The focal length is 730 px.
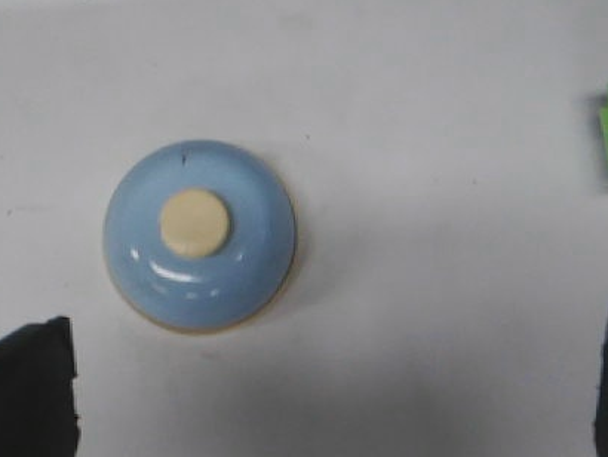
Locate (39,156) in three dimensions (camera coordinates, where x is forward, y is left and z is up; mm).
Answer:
(254, 90, 25)

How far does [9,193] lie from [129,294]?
0.062 m

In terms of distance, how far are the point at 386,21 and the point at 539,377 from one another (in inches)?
5.51

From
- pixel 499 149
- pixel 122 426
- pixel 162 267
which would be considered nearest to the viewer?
pixel 162 267

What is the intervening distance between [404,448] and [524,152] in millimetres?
114

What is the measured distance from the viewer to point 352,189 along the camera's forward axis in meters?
0.260

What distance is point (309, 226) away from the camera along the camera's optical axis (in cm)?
25.7

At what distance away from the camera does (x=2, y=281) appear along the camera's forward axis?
0.811ft

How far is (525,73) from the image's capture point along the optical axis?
269mm

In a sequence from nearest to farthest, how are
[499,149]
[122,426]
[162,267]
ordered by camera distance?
[162,267]
[122,426]
[499,149]

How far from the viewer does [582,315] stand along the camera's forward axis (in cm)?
25.7

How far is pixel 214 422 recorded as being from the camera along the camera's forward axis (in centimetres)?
24.6

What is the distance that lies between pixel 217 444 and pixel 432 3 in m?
0.176

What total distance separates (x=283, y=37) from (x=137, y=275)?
10.5 cm

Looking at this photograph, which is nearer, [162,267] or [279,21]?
[162,267]

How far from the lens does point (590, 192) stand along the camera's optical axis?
0.264 meters

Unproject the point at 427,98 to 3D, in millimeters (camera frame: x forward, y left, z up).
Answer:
(266, -46, 48)

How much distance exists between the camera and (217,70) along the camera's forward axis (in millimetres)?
263

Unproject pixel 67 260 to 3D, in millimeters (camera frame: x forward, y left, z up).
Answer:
(250, 79, -11)

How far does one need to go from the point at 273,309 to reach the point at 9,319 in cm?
8.6

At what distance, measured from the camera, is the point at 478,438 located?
24.9 cm

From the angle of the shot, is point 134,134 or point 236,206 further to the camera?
point 134,134

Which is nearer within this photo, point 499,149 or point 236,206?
point 236,206
